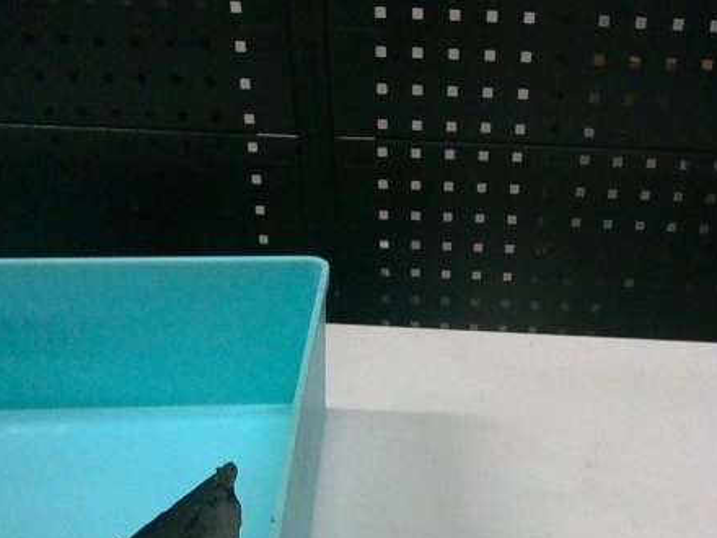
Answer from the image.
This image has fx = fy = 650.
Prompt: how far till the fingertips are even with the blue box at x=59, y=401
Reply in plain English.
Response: Depth-wise, along the approach, the blue box at x=59, y=401 lies in front of the fingers by 0.253 meters.

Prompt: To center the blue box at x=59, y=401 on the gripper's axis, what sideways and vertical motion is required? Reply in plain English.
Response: To center the blue box at x=59, y=401 on the tool axis, the gripper moves 0.256 meters to the left and 0.159 meters down.

